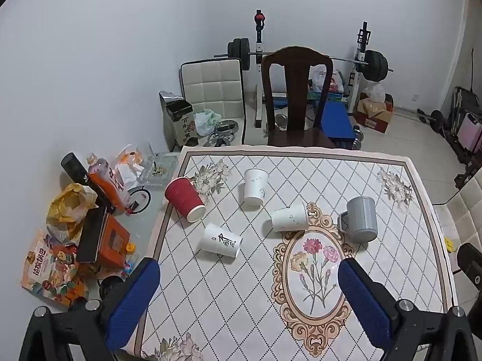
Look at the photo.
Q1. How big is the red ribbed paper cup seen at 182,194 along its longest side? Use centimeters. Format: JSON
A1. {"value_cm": 13.1}

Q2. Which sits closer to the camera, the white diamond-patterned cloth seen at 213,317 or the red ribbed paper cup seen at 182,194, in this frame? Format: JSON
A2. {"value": "white diamond-patterned cloth"}

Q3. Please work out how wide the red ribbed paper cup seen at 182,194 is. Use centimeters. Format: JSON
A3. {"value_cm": 7.4}

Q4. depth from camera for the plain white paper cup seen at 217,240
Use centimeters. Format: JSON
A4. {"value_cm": 49.2}

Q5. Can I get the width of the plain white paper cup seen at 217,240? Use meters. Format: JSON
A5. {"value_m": 0.060}

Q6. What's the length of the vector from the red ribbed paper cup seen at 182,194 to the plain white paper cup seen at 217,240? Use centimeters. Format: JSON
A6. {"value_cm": 16.8}

